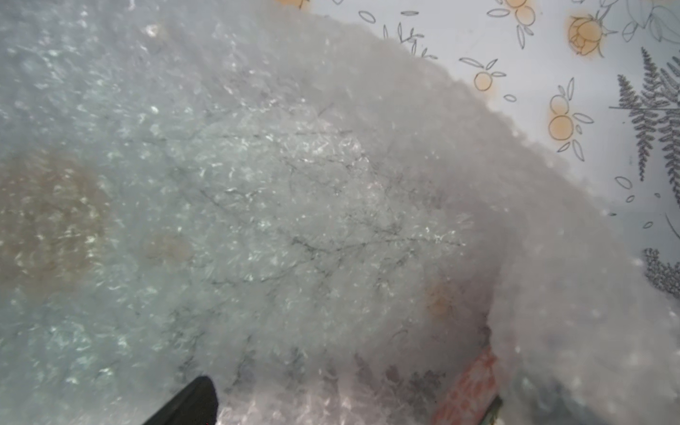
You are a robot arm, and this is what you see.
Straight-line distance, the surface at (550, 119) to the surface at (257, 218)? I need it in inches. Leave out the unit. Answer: 5.4
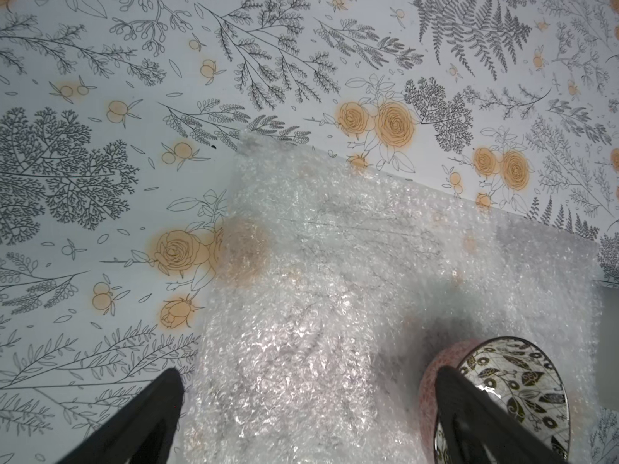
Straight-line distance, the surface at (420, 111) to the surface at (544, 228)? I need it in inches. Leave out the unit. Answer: 7.2
